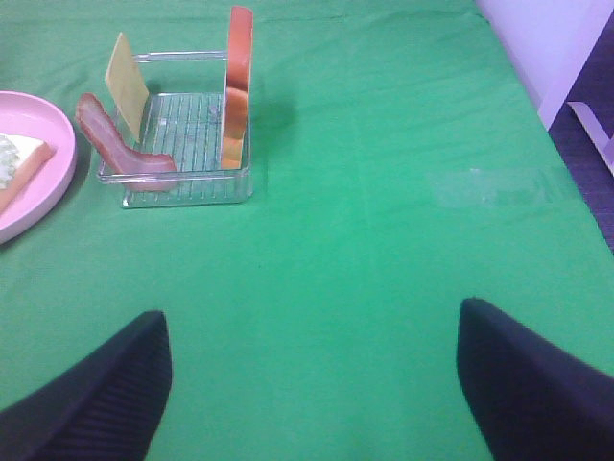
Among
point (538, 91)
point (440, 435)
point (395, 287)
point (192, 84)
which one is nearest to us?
point (440, 435)

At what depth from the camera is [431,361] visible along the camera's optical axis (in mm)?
363

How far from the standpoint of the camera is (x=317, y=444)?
32.5 centimetres

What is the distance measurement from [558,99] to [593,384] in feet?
2.12

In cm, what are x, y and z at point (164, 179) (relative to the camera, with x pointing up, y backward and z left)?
(3.1, -42.8, 12.7)

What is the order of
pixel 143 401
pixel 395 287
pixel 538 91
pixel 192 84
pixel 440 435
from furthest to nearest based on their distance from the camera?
pixel 538 91, pixel 192 84, pixel 395 287, pixel 440 435, pixel 143 401

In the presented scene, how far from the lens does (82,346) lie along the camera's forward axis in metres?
0.36

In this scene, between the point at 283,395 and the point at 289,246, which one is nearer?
the point at 283,395

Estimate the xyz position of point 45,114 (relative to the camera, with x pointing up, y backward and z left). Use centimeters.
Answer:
(10.2, -50.1, 27.0)

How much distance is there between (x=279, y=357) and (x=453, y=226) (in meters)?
0.20

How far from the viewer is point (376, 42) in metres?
0.64

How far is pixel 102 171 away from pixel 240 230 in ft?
0.43

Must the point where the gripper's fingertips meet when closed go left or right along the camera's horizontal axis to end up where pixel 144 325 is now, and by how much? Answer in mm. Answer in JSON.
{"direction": "left", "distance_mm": 36}

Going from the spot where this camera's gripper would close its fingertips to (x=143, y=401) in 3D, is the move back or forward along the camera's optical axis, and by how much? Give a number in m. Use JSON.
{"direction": "back", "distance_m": 0.019}

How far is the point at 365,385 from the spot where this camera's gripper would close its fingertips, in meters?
0.25

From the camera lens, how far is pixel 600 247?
433 millimetres

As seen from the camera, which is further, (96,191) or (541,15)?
(541,15)

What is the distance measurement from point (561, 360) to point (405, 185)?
0.40 meters

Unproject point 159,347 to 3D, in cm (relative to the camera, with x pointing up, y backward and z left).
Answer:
(-3.1, -11.1, 3.4)

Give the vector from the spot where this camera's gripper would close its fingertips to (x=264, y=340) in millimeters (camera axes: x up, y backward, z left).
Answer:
(-67, -250, 33)

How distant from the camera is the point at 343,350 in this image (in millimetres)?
367

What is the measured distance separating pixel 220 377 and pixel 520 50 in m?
0.58

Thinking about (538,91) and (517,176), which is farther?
(538,91)

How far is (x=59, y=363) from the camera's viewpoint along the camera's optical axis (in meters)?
0.36

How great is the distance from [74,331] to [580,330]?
15.51 inches

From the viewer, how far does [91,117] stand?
16.34 inches

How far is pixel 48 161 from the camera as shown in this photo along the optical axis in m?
0.48
